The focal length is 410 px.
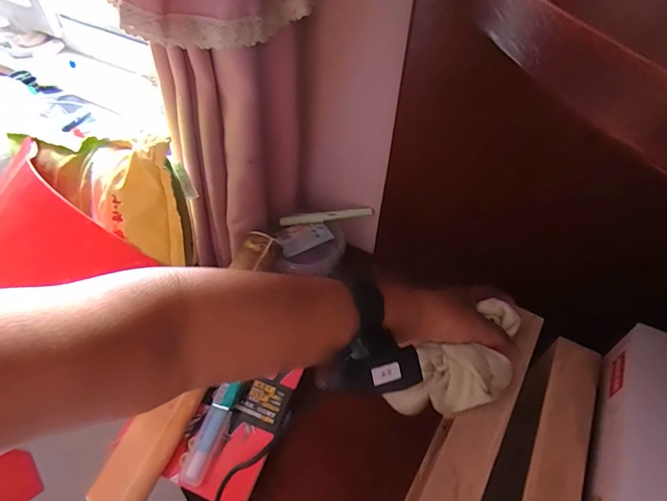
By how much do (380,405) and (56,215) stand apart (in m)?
0.429

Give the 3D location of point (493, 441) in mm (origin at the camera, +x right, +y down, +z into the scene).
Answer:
(136, 162, 351)

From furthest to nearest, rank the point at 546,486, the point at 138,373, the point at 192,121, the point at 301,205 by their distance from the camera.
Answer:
the point at 301,205, the point at 192,121, the point at 546,486, the point at 138,373

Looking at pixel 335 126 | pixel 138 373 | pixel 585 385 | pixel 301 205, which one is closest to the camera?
pixel 138 373

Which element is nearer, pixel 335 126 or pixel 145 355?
pixel 145 355

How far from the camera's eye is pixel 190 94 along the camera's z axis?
1.378 feet

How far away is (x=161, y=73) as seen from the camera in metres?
0.401

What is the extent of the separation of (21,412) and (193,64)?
32.0 centimetres

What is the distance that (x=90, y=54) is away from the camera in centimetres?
91.6

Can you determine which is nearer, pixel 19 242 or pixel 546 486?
pixel 546 486

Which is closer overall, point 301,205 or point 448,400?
point 448,400

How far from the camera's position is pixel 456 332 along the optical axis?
0.373 m

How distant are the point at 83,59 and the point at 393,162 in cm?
76.5

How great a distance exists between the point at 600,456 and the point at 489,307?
147 mm

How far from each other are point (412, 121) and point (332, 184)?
19.6cm

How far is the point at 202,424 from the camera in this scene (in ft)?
1.574

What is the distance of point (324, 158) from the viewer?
60.9cm

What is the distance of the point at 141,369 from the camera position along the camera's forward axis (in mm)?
234

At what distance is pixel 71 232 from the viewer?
16.21 inches

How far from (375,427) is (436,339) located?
21.3 centimetres

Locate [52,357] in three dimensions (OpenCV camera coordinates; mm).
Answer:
(-131, 50, 193)

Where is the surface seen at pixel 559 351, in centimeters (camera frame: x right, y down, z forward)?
(22.3, 10.0, 40.9)

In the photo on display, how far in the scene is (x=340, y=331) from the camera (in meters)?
0.318
